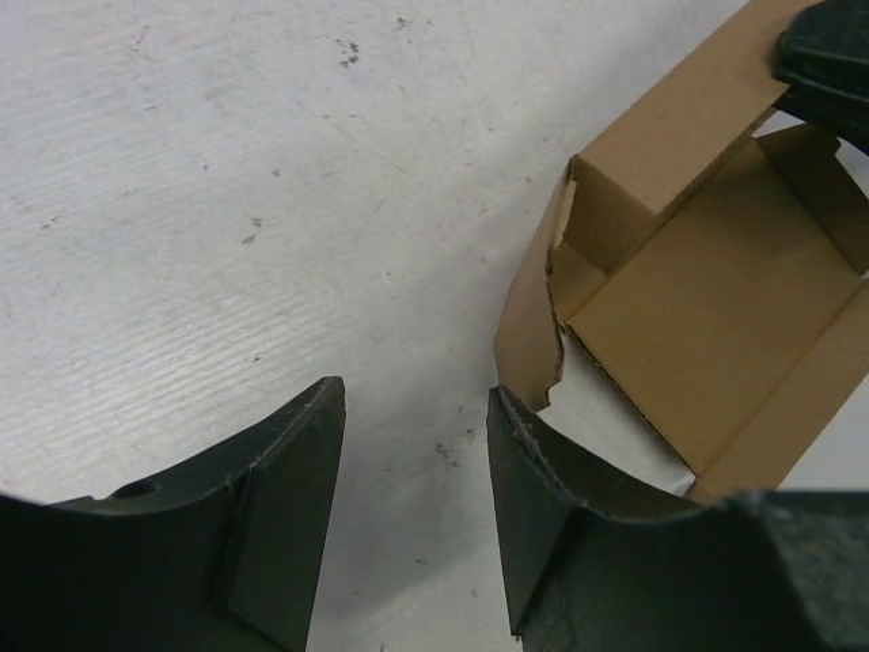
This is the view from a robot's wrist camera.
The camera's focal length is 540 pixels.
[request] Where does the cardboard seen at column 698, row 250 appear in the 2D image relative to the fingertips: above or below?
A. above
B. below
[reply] A.
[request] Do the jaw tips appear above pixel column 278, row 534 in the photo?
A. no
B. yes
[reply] B.
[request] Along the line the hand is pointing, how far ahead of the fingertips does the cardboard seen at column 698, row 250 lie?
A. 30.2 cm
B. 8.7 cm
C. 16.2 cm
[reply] B.
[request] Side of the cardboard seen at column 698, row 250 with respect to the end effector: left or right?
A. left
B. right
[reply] B.
